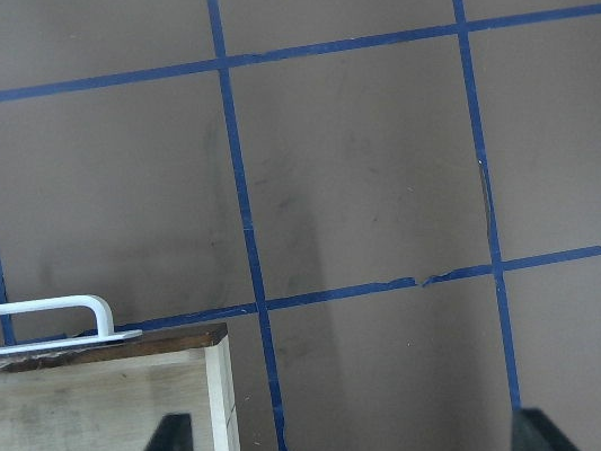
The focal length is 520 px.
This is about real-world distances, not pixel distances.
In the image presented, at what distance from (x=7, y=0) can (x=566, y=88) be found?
1.817ft

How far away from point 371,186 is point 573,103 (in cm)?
22.1

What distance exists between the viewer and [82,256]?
513 millimetres

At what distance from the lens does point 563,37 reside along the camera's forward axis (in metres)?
0.516

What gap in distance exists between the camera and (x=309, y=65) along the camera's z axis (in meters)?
0.511

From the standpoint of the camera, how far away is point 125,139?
510 millimetres

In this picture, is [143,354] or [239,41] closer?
[143,354]

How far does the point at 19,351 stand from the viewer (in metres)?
0.356

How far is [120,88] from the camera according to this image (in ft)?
1.666

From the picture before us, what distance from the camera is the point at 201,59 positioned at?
0.509m

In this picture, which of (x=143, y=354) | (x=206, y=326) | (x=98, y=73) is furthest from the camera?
(x=98, y=73)

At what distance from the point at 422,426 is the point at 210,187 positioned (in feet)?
1.054

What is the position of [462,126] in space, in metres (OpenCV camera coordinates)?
(0.162, -0.098, 0.517)

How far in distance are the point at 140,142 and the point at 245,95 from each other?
11.2cm

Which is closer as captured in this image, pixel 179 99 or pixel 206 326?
pixel 206 326

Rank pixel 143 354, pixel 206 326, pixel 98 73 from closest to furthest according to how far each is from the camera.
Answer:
pixel 143 354, pixel 206 326, pixel 98 73

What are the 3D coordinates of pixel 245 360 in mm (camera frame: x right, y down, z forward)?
(-55, 134, 520)

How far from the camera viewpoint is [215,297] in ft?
1.696

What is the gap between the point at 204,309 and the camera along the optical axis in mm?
517

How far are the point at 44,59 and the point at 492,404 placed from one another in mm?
559

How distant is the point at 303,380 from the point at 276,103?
0.277 metres

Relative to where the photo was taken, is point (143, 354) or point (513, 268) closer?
point (143, 354)

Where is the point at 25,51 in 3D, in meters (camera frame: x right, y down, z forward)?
(-0.264, -0.167, 0.505)
